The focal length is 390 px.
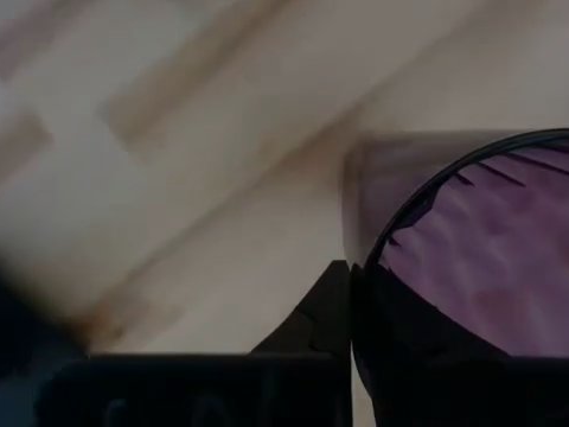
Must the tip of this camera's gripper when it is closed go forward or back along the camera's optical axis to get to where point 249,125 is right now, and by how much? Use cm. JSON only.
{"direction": "forward", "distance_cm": 14.9}

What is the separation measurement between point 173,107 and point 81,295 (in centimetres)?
14.7

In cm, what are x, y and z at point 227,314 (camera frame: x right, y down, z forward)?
(-4.2, 7.5, 28.9)

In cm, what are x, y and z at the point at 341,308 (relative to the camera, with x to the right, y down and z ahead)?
(1.1, 1.9, 7.4)

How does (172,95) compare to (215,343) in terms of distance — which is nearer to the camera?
(172,95)

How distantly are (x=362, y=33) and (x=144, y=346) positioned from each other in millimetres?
269

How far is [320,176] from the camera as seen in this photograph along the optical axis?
26.7 centimetres

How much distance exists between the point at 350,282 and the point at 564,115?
0.273 meters

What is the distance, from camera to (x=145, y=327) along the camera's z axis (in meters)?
0.288

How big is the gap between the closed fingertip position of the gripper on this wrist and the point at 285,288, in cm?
18.2

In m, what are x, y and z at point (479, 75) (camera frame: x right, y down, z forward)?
(0.135, -0.096, 0.254)

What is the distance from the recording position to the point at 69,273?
276 millimetres

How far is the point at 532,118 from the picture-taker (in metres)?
0.263

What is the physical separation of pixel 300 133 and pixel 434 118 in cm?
9.5

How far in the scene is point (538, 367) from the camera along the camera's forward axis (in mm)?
33

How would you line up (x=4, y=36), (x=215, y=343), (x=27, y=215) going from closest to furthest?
1. (x=4, y=36)
2. (x=27, y=215)
3. (x=215, y=343)

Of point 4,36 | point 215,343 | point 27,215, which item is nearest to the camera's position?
point 4,36

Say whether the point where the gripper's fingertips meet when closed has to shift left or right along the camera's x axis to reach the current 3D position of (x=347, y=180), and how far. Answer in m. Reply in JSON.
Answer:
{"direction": "right", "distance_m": 0.025}

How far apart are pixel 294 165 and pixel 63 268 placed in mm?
172

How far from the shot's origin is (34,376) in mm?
266

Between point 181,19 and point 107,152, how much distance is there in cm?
9.5

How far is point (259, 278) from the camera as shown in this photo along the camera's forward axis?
0.283 metres

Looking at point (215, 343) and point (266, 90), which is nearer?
point (266, 90)

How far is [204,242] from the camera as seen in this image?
275mm

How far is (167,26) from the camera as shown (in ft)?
0.790

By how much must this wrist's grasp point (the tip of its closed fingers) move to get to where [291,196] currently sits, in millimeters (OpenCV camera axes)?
(-15, -32, 161)
